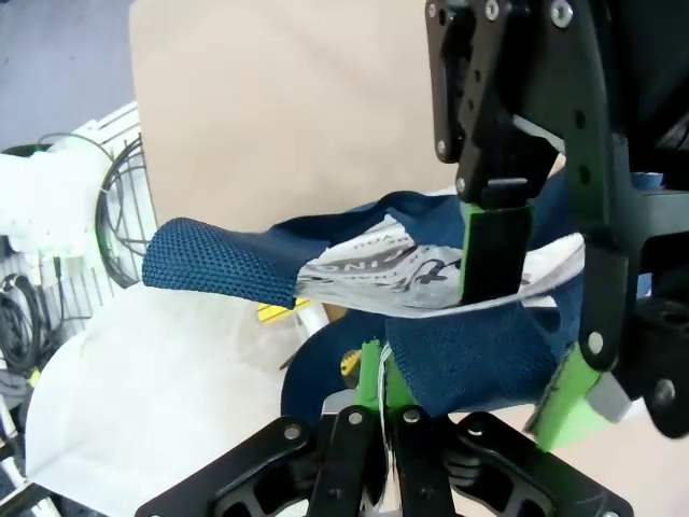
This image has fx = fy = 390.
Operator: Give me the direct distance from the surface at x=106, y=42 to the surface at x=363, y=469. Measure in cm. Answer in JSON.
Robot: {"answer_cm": 172.0}
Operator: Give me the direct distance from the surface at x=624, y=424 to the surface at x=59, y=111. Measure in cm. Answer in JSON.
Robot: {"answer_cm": 185.8}
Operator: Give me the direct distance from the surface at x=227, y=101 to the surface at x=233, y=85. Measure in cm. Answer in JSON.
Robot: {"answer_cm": 2.1}
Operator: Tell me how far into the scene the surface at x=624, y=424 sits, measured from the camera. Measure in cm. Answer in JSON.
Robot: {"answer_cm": 34.9}
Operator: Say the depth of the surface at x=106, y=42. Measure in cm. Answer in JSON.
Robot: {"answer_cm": 115.2}
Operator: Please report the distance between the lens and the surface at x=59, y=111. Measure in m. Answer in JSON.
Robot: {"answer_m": 1.156}
